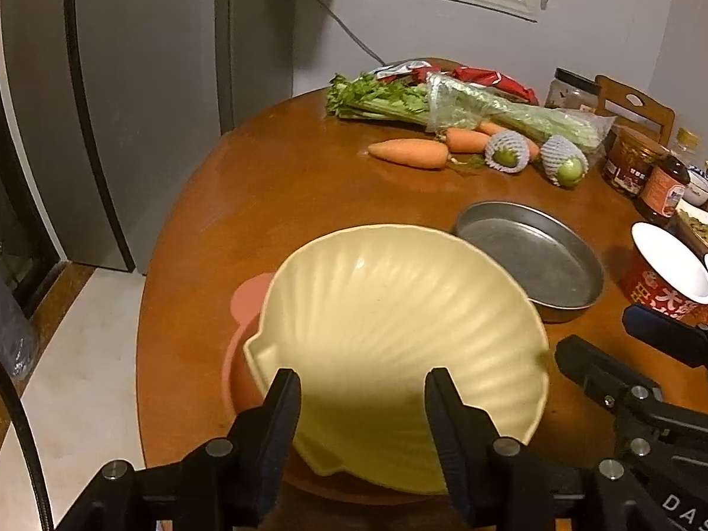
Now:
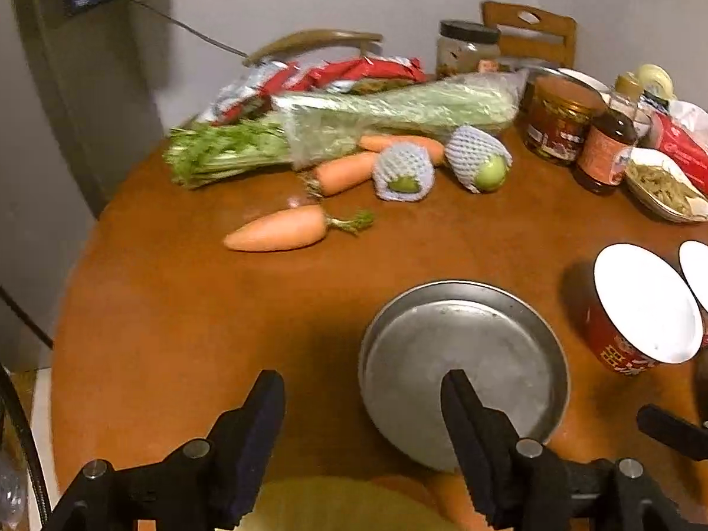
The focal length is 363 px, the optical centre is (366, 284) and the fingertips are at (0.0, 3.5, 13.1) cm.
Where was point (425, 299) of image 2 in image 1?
[506, 215]
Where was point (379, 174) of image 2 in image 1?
[489, 146]
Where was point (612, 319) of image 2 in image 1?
[642, 256]
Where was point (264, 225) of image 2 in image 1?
[402, 143]
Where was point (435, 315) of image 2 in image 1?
[512, 230]
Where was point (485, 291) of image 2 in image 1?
[551, 224]
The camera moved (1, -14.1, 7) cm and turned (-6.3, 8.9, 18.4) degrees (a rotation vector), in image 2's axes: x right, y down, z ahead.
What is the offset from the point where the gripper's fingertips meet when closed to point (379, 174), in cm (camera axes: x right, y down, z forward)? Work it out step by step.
Match in image 1: (489, 146)
Lens distortion: too large to triangulate
Depth: about 32.6 cm
Right of the camera: about 1.2 cm
Down from the camera: about -10.2 cm
Offset = (right, down, depth) - fingertips = (1.2, -10.2, 32.6) - (0.0, 3.5, 13.1) = (1.2, -13.7, 19.5) cm
Would the fingertips close on that exact spot? no
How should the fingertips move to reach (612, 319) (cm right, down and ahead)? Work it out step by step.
Match in image 1: (642, 256)
Lens distortion: too large to triangulate
Depth: about 19.4 cm
Right of the camera: about 15.8 cm
Down from the camera: about 2.2 cm
Offset = (right, down, depth) - fingertips = (15.8, 2.2, 19.4) - (0.0, 3.5, 13.1) = (15.8, -1.3, 6.3) cm
Would the fingertips close on that exact spot? no
